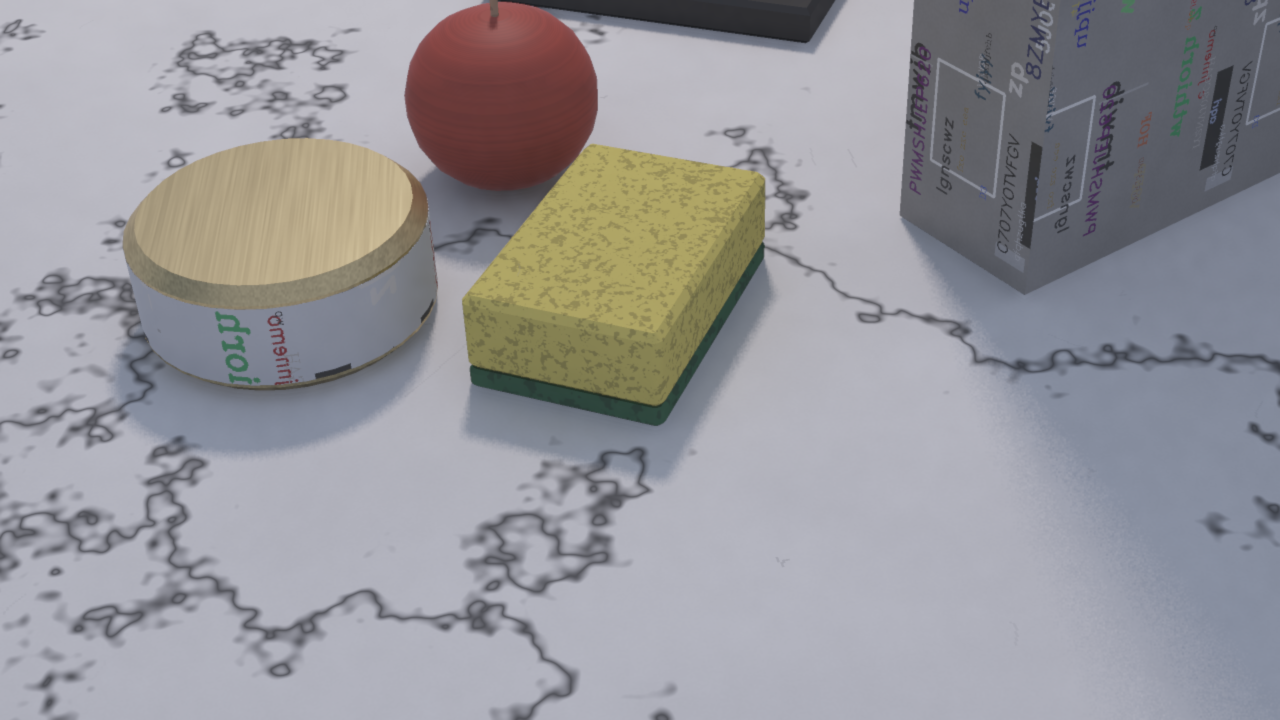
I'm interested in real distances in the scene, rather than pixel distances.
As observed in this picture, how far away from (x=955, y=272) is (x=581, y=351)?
126 millimetres

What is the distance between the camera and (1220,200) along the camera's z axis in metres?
0.541

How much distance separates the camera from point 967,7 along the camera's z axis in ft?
1.576

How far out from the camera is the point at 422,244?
0.488m

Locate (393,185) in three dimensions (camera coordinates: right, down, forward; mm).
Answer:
(-70, -49, 499)

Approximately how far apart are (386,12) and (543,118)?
166 millimetres

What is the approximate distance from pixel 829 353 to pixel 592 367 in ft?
0.232

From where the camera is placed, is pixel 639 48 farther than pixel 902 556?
Yes

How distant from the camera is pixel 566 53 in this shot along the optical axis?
21.04 inches

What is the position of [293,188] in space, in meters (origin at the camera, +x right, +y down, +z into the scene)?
(-0.098, -0.049, 0.499)

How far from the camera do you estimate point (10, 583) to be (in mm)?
424

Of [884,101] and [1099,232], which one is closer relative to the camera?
[1099,232]

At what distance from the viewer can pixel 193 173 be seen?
508 mm

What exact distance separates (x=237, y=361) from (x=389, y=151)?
0.135 meters

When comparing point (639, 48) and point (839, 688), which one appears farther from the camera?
point (639, 48)

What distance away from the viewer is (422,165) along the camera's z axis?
0.576m

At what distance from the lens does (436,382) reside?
482 millimetres
